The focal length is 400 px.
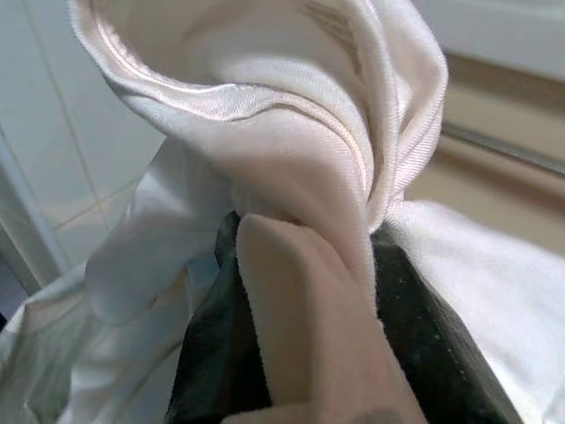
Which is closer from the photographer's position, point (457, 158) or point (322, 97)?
point (322, 97)

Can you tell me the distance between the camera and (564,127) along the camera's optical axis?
25.8cm

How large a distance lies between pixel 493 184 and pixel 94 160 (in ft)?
1.251

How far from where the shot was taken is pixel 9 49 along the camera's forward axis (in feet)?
1.016

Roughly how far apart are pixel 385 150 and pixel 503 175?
271 mm

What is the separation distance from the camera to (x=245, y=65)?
7.6 centimetres

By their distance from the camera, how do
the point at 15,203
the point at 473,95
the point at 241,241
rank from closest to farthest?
1. the point at 241,241
2. the point at 473,95
3. the point at 15,203

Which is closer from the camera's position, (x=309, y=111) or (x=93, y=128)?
(x=309, y=111)

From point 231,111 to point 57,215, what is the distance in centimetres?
41.2

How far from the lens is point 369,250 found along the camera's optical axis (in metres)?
0.062

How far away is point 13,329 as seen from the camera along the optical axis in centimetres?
24.4

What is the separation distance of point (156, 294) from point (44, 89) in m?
0.311

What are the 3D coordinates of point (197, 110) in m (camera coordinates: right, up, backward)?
(-0.017, 0.020, -0.077)

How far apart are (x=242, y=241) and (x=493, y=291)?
66 millimetres

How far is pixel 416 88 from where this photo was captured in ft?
0.262

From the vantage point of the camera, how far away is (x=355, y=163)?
2.68 inches

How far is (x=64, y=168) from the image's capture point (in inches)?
15.56

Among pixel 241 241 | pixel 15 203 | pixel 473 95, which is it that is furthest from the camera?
pixel 15 203

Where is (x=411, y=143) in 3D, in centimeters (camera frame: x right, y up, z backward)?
(2.6, 1.4, -7.9)

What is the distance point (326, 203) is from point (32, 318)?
26.3 cm

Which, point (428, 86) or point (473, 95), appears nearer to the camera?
point (428, 86)

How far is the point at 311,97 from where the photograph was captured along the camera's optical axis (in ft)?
0.231

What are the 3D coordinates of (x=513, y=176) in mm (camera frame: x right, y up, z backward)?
(170, 26, -294)
